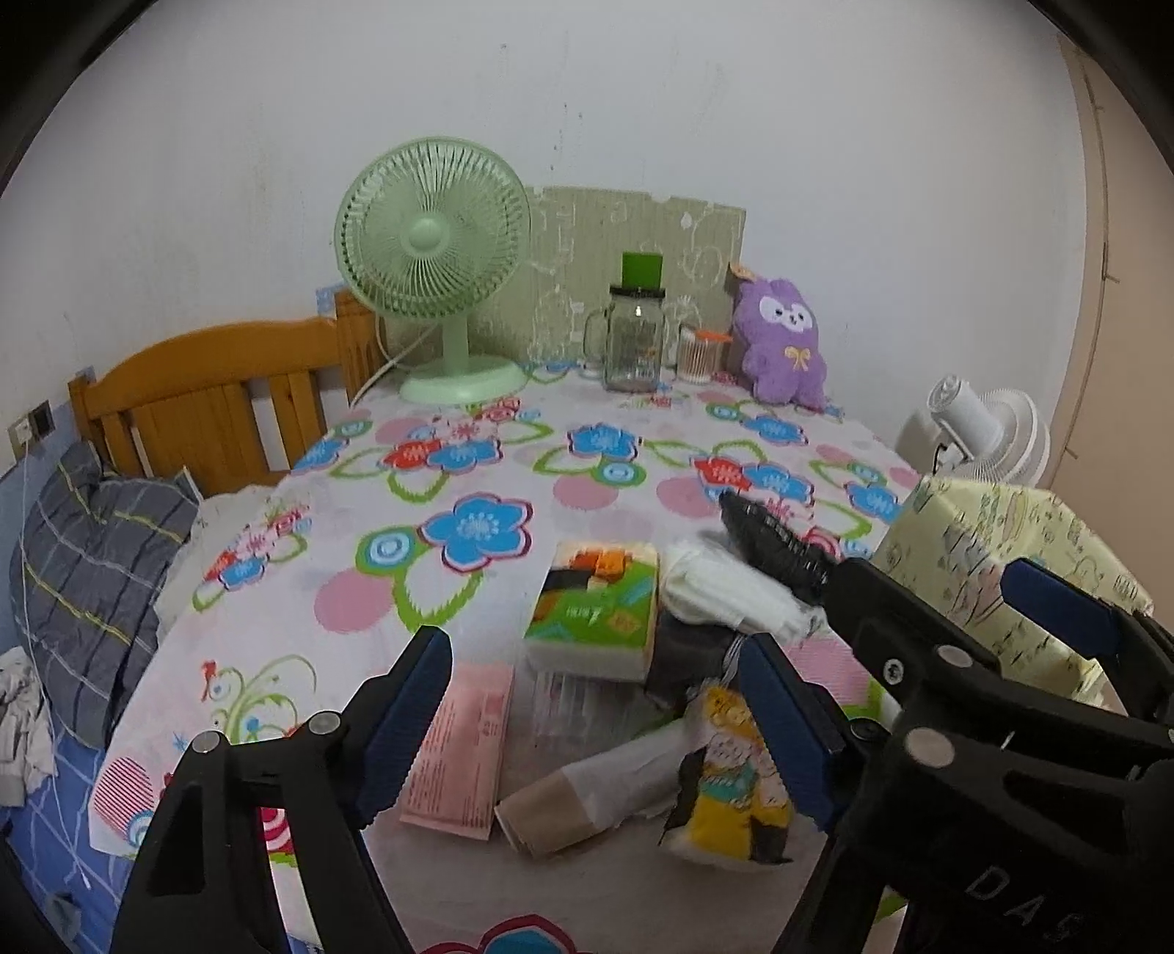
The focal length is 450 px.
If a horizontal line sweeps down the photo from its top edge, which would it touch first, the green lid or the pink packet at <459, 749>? the green lid
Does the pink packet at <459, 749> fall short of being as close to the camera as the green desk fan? no
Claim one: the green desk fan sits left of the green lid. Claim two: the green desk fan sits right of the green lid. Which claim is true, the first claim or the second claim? the first claim
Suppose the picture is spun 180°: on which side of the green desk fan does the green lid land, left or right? left
